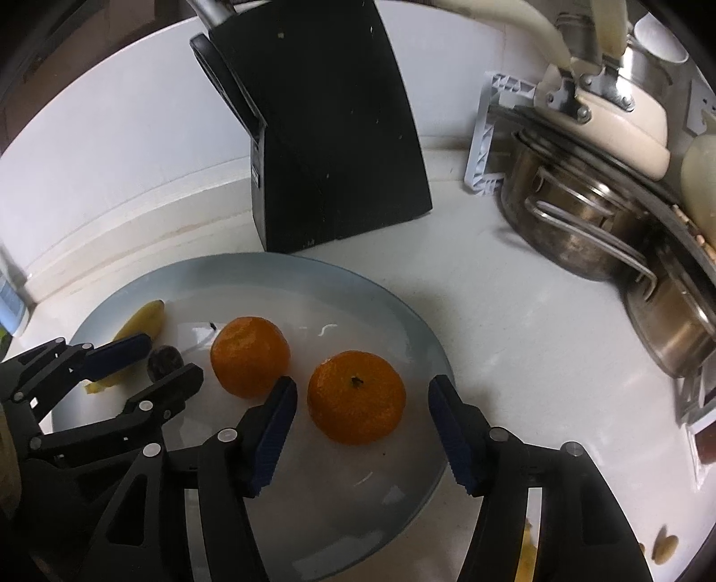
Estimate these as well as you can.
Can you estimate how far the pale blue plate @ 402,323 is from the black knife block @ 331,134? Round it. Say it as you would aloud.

fourteen centimetres

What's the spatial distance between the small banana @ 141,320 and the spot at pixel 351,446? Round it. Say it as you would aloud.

seventeen centimetres

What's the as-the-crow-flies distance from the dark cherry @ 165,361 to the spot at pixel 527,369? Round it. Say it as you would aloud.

twenty-four centimetres

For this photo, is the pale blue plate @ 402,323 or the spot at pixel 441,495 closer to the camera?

the spot at pixel 441,495

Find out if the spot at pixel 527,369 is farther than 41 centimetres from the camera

no

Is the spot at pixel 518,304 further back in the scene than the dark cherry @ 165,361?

yes

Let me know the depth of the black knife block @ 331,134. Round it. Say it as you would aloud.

seventeen centimetres

